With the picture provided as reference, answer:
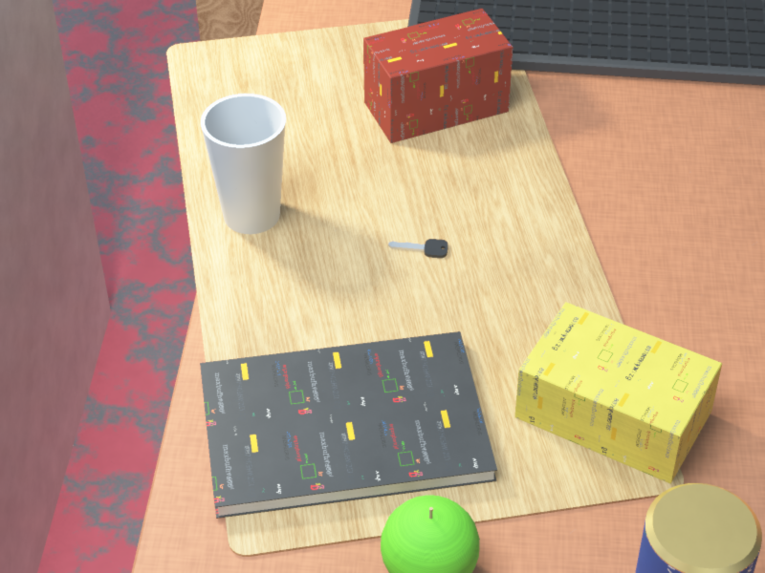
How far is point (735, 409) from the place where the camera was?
1.202m

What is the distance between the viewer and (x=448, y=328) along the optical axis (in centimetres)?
126.2

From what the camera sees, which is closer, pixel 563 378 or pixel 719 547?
pixel 719 547

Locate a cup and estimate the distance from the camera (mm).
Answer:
(247,165), 1275 mm

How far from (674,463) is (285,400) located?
11.65 inches

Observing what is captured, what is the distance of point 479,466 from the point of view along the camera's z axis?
1.143m

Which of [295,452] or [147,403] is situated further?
[147,403]

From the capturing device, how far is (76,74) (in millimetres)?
2799

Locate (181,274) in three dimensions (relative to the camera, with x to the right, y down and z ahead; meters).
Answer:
(-0.316, -0.019, 2.435)

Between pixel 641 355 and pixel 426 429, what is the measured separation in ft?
0.559

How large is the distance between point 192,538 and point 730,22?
76.8 centimetres

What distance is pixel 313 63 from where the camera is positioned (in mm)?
1512

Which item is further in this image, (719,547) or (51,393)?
(51,393)

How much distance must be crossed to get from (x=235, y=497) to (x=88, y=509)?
3.425 feet

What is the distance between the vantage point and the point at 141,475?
2.156m

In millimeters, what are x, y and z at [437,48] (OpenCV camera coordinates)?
(50, -215, 1401)

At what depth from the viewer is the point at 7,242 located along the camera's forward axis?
1837 millimetres

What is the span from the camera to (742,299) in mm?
1286
